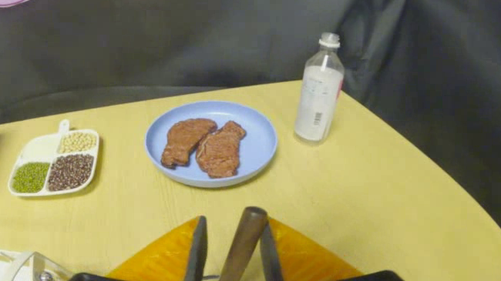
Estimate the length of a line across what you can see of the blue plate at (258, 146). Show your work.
Actual size ≈ 21.6 cm
Edges: (145, 144), (277, 144)
Size in the image = 277 − 145 = 132 px
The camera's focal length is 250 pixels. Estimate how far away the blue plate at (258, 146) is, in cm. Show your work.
Distance from the camera = focal length × actual size ÷ size in the image = 250 × 21.6 ÷ 132 = 40.9 cm
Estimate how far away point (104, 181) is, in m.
0.337
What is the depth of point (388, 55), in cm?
85.1
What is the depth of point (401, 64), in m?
0.830
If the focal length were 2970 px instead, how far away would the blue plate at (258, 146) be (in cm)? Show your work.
Distance from the camera = focal length × actual size ÷ size in the image = 2970 × 21.6 ÷ 132 = 486.0 cm
